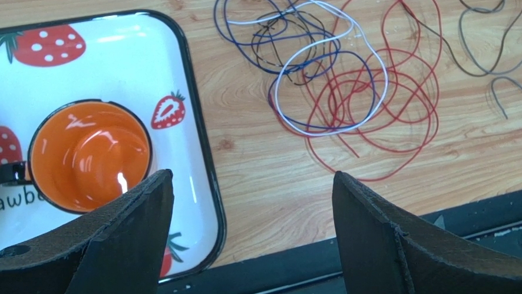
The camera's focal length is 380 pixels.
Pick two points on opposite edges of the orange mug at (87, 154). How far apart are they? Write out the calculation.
Physical span ≈ 8.8 cm
Edge pixels: (44, 197), (131, 112)
Apparent span = √((131 - 44)² + (197 - 112)²) = 122 px
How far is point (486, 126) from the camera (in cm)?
44.6
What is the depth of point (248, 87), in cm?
40.8
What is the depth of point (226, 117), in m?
0.40
